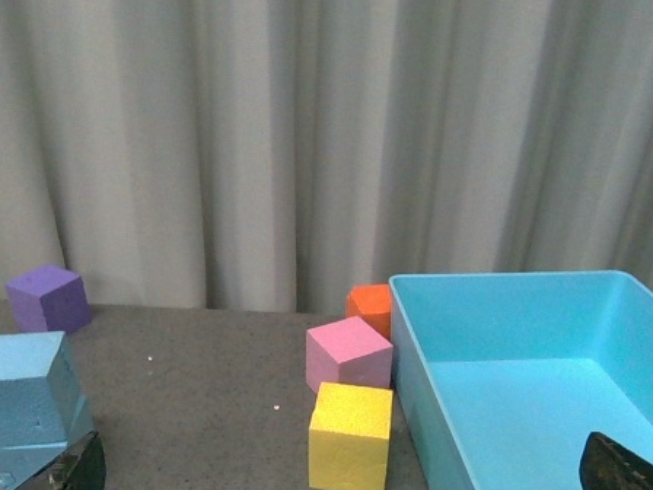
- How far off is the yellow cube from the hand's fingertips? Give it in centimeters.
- Roughly 33.8 centimetres
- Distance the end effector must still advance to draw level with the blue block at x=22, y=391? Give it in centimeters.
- Roughly 23.7 centimetres
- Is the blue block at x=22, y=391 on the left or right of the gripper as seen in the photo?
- Left
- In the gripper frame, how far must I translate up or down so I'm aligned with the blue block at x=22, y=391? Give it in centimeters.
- 17.0 centimetres down
